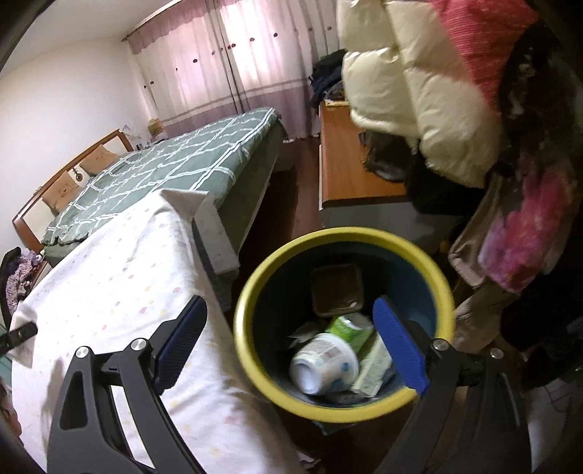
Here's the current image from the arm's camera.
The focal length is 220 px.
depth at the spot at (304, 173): 201.8cm
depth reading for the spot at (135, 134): 245.1cm
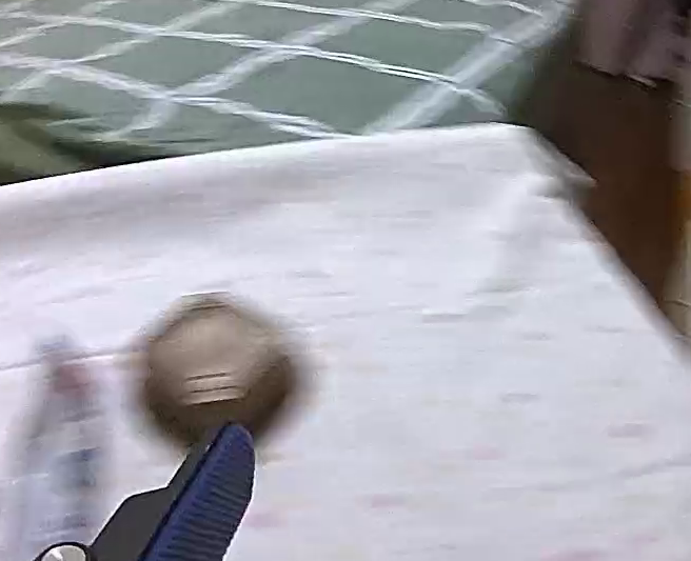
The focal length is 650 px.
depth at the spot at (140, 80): 104.6cm
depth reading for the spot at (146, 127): 89.6cm
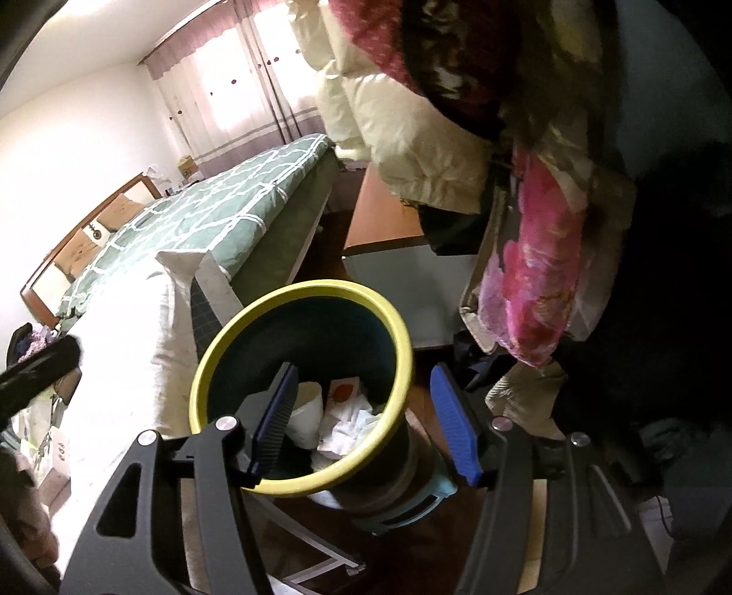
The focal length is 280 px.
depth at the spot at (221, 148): 261.6cm
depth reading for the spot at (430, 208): 34.5cm
